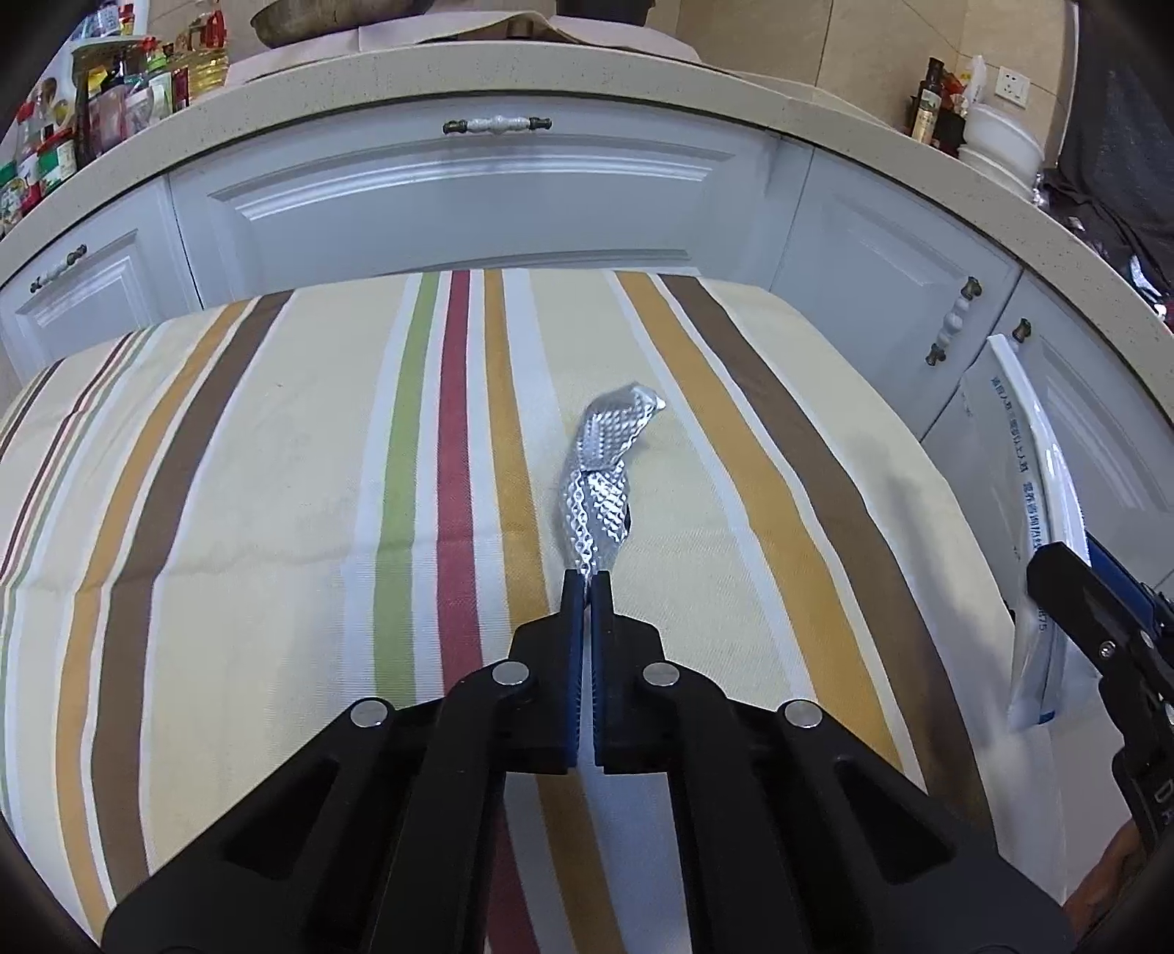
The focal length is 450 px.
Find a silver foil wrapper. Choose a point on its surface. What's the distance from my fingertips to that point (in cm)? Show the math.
Where the fingertips would meet: at (588, 592), depth ~ 13.1 cm
Silver foil wrapper: at (593, 488), depth ~ 14.6 cm
Forward = object depth - fingertip depth = 14.6 - 13.1 = 1.5 cm
Right of the fingertips ~ 0.2 cm
Down from the fingertips ~ -3.0 cm
Straight-line distance = sqrt(forward**2 + right**2 + down**2) = sqrt(1.5**2 + 0.2**2 + (-3.0)**2) = 3.4 cm
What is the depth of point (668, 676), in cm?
7.8
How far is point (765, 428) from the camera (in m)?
0.195
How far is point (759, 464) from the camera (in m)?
0.179
